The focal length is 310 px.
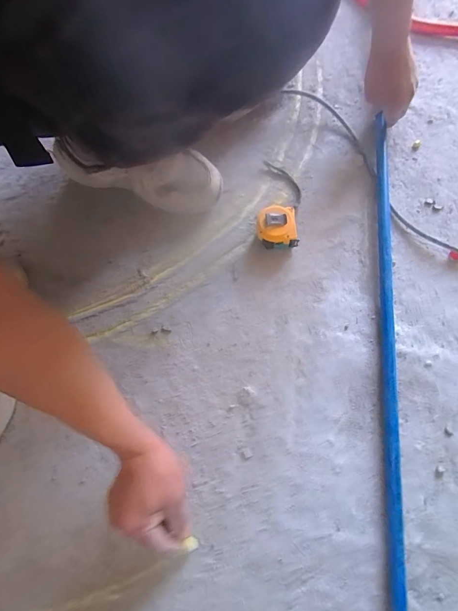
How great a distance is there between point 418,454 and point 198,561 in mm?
334

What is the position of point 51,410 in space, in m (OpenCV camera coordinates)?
(-0.176, 0.106, 0.321)

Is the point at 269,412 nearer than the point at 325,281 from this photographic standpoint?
Yes

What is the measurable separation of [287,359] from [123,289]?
294 mm

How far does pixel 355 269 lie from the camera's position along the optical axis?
0.523 m

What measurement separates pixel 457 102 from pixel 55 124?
2.443 feet

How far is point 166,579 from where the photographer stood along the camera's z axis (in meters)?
0.382

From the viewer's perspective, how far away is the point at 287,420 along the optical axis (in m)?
0.435

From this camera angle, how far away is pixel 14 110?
27.8 centimetres

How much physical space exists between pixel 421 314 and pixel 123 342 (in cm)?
48.1

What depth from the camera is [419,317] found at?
483mm

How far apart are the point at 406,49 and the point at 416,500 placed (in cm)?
67.4

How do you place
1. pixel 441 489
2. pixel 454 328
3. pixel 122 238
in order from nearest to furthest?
pixel 441 489 < pixel 454 328 < pixel 122 238

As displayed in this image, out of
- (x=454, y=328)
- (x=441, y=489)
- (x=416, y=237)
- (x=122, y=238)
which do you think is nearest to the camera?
(x=441, y=489)

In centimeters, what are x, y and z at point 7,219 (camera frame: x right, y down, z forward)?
(-39.0, -14.9, 60.8)

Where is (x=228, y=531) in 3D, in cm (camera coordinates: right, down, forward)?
(0.0, 30.1, 39.4)

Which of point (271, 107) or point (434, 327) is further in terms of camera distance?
point (271, 107)

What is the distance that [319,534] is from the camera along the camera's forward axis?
1.243 ft

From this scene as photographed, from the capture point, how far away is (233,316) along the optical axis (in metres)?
0.500

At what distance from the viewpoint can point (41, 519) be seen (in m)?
0.425

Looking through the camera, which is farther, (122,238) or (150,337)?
(122,238)

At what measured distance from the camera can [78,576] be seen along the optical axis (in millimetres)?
397

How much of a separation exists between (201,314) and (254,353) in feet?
0.350
